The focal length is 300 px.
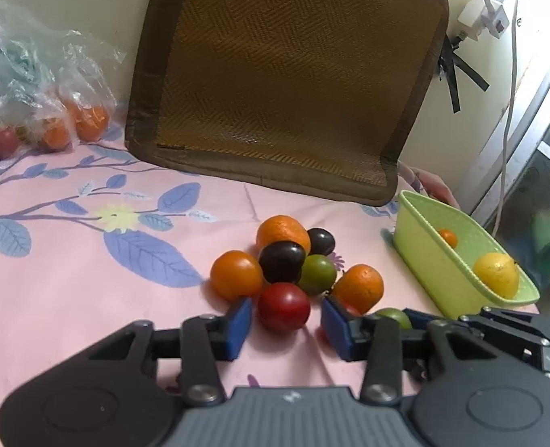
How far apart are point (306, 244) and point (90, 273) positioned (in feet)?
0.46

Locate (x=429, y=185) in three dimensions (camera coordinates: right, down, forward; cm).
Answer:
(27.9, -7.2, 49.3)

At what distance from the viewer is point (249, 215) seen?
0.820 ft

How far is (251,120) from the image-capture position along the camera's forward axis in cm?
34.3

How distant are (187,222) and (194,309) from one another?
0.255 feet

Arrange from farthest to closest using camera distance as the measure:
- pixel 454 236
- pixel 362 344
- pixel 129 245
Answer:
1. pixel 454 236
2. pixel 129 245
3. pixel 362 344

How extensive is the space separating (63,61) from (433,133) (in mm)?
553

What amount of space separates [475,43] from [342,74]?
286 mm

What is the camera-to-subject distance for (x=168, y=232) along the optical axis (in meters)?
0.20

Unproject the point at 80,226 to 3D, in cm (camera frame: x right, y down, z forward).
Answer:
(-12.7, 0.1, 16.7)

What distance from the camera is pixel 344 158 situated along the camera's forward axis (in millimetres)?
406

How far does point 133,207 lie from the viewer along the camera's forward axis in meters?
0.20

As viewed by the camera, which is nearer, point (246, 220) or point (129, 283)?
point (129, 283)

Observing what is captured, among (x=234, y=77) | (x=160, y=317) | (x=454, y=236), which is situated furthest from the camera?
(x=454, y=236)

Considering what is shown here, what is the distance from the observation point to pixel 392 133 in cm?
41.2

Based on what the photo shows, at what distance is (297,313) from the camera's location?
150mm

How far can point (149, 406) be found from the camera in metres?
0.05

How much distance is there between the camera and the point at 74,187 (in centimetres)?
19.3

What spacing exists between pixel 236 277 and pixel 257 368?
5.0 cm

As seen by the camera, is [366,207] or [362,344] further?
[366,207]

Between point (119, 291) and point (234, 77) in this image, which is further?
point (234, 77)

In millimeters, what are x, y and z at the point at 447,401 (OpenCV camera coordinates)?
(37, 38, 48)

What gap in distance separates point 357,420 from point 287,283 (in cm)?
11.6
